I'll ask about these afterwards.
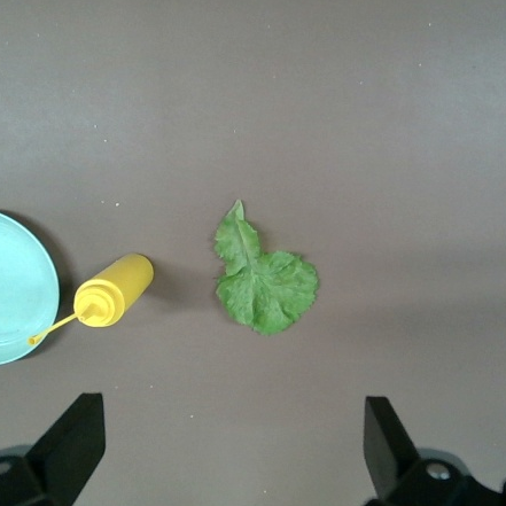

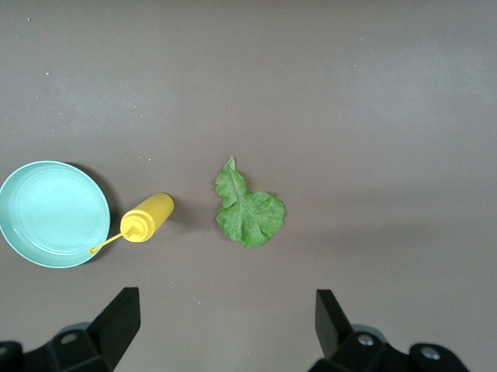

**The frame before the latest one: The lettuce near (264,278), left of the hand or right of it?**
right

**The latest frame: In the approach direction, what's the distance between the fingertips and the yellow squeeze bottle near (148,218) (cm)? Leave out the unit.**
26.1

